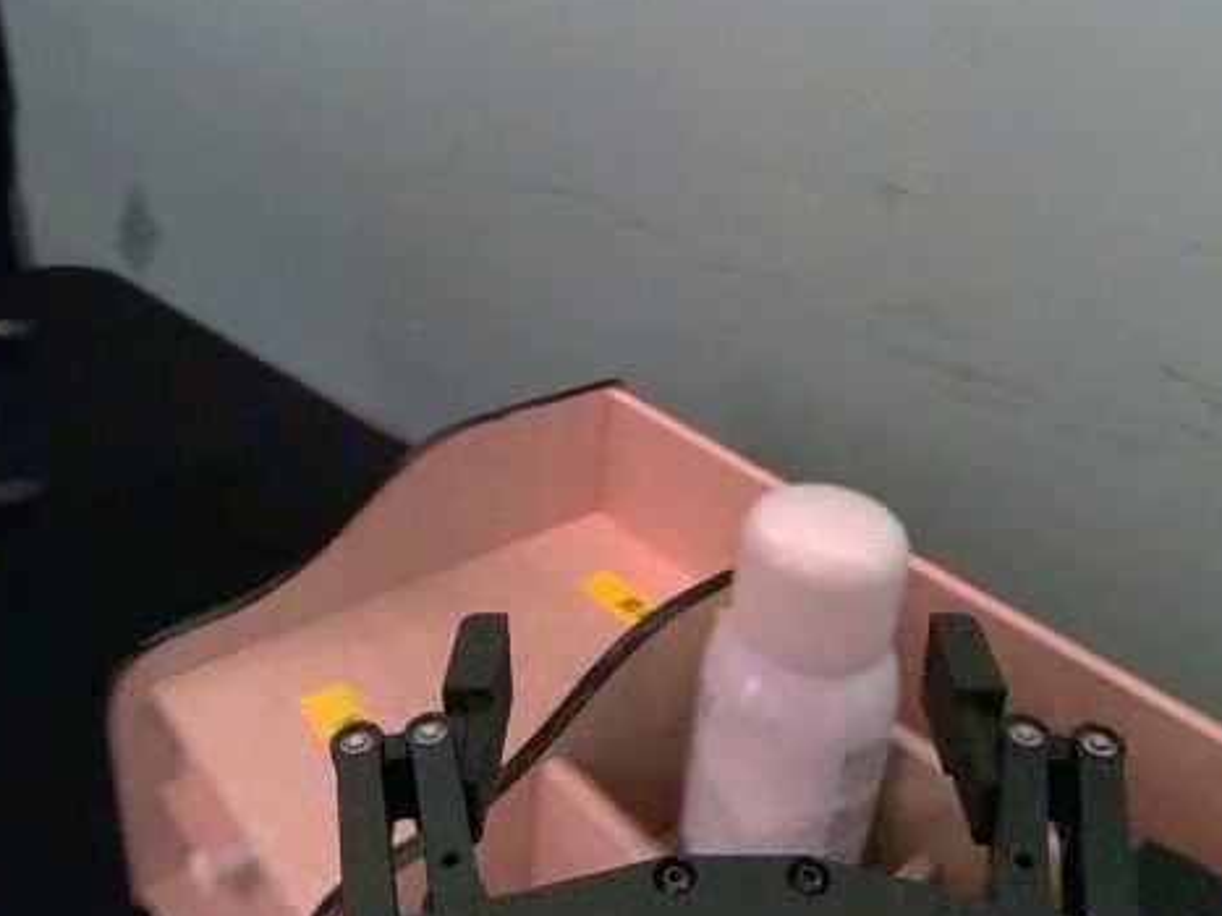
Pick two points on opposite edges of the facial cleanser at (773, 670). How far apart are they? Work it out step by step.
Physical size ≈ 4.3 cm
Endpoints: (702, 661), (902, 688)
Apparent size = √((902 − 702)² + (688 − 661)²) = 202 px
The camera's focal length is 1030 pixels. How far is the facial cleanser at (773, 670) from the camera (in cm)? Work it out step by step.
Distance = focal length × physical size ÷ apparent size = 1030 × 4.3 ÷ 202 = 21.9 cm
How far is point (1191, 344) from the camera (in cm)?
32.6
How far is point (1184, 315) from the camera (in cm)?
32.6
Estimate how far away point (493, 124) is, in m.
0.509
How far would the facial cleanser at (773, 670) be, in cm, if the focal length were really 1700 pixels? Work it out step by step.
Distance = focal length × physical size ÷ apparent size = 1700 × 4.3 ÷ 202 = 36.2 cm
